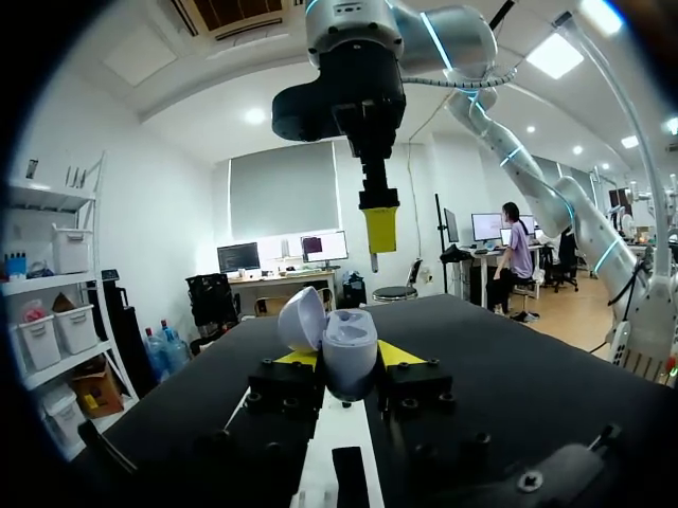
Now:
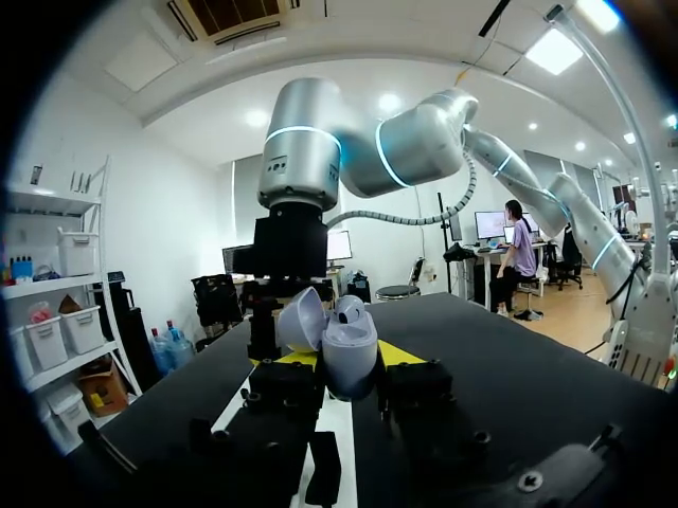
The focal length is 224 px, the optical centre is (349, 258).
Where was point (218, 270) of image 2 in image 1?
[213, 269]
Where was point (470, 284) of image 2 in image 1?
[467, 285]
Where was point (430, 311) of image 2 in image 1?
[430, 312]
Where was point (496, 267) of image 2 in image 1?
[492, 269]
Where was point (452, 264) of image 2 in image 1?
[449, 265]
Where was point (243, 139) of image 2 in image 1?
[241, 136]
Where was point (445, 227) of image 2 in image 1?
[442, 228]
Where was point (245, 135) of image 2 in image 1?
[243, 133]
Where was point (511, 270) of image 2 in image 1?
[507, 272]
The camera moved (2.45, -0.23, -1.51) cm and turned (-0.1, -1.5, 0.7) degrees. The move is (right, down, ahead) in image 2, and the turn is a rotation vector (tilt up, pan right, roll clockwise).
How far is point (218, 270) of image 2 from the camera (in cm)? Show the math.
Match in image 1: (213, 269)
Lens distortion: too large to triangulate
Estimated depth ≈ 278.7 cm
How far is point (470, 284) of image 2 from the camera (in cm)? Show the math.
Match in image 1: (467, 285)
Lens distortion: too large to triangulate
Estimated depth ≈ 248.4 cm
